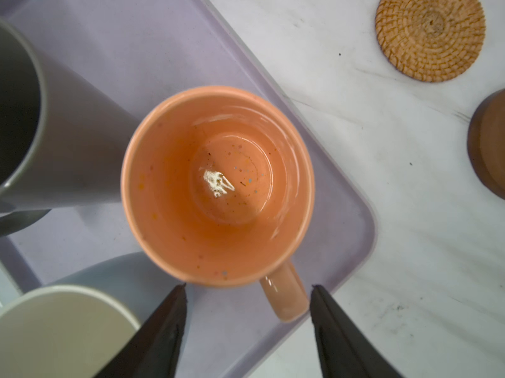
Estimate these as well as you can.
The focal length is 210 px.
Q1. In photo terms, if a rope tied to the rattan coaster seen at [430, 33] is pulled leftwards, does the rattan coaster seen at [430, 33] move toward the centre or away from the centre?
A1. toward the centre

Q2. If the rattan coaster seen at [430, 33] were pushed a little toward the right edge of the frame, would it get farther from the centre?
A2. yes

